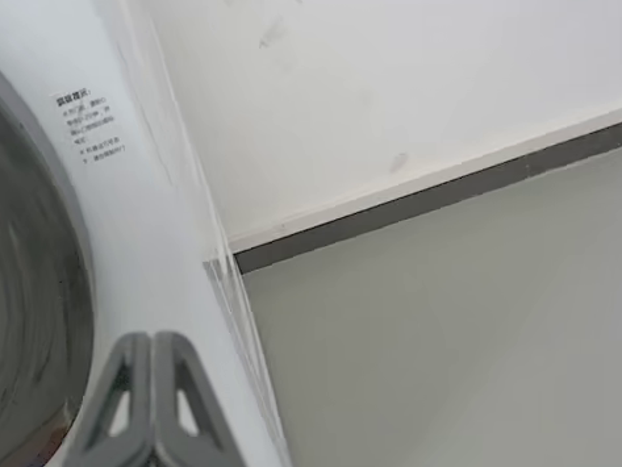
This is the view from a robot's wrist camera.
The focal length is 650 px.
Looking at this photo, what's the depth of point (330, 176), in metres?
1.090 metres
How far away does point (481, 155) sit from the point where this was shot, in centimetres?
113.5 centimetres
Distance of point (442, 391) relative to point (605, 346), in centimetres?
18.2 centimetres
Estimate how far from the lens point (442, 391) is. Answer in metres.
0.814 metres
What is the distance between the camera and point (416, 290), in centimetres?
99.6 centimetres
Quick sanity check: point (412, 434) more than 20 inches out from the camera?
Yes
